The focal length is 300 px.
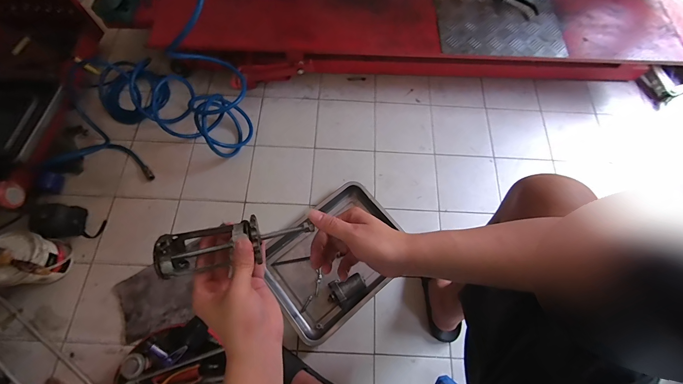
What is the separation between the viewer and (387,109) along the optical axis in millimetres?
1021

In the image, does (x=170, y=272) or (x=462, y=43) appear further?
(x=462, y=43)

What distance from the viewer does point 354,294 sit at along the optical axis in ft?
2.53

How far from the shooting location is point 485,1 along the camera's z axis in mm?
991

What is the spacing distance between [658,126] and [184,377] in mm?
1706

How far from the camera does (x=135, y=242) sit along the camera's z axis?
854 mm

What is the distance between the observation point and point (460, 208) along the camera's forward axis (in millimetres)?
913

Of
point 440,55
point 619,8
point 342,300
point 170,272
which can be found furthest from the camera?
point 619,8

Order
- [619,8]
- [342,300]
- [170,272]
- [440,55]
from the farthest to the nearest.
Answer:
[619,8]
[440,55]
[342,300]
[170,272]

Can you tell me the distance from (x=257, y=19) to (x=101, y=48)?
0.61m

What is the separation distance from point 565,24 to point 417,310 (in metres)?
1.01

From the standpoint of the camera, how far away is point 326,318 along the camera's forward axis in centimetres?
78.8

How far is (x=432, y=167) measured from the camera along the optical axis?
3.121ft

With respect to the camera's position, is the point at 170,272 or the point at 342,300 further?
the point at 342,300

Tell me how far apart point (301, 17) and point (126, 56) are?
0.68 meters

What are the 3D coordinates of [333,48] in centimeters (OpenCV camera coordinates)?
(-2.6, -43.4, 89.7)

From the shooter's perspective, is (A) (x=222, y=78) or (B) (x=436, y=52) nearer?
(B) (x=436, y=52)

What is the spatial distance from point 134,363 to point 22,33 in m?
1.17

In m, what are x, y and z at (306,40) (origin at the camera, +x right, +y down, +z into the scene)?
(-0.107, -0.469, 0.917)

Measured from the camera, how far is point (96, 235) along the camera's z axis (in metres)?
0.85

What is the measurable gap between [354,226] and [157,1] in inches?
44.38

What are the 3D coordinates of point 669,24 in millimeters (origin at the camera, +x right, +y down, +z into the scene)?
(1093, -558, 990)

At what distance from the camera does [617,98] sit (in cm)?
108.1
